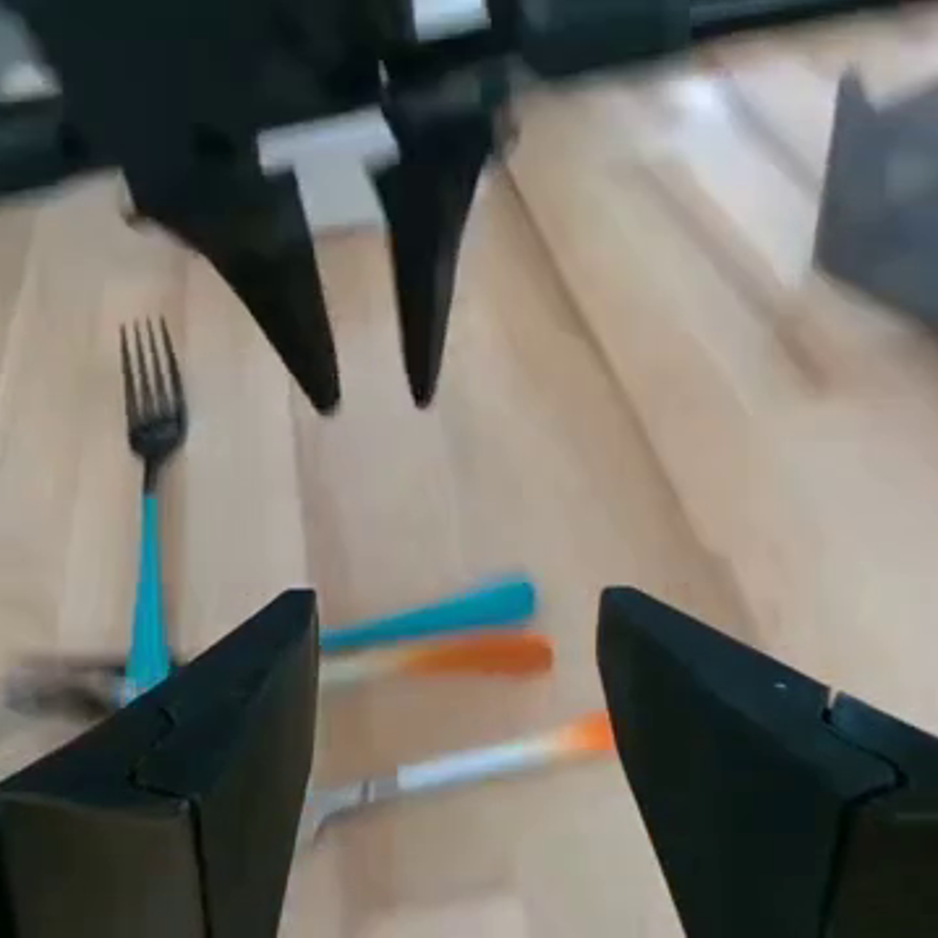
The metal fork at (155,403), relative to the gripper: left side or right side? That's left.
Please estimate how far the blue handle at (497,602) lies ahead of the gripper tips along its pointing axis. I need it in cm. That'd be 15.5 centimeters.
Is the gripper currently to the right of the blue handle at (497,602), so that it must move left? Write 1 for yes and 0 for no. 0
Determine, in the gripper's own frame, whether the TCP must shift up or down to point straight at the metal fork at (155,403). Shift down.
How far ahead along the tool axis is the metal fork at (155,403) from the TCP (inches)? 10.3 inches from the fingertips.
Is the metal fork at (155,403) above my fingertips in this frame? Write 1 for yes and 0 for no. 1.
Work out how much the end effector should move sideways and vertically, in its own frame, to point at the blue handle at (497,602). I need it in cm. Move 2.5 centimeters right and 8.5 centimeters down.
